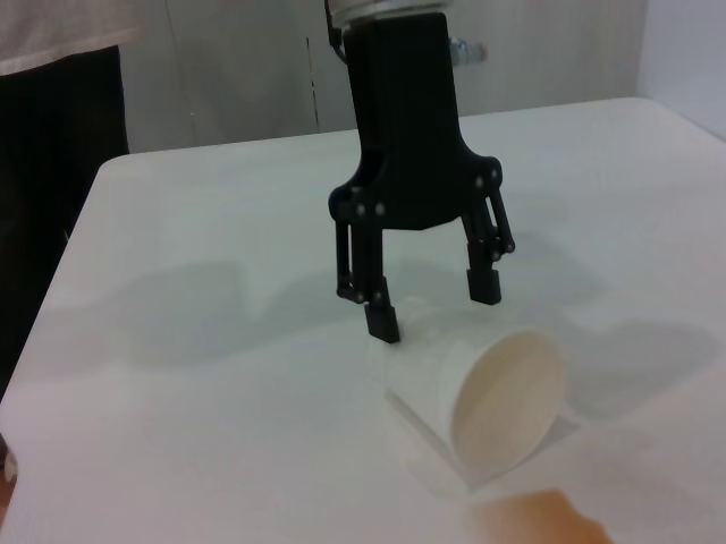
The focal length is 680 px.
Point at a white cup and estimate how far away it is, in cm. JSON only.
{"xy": [449, 365], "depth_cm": 31.4}
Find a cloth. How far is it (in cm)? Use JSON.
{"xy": [53, 161], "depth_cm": 115.3}
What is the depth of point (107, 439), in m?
0.371
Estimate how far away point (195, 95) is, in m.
1.803
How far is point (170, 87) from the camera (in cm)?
178.9
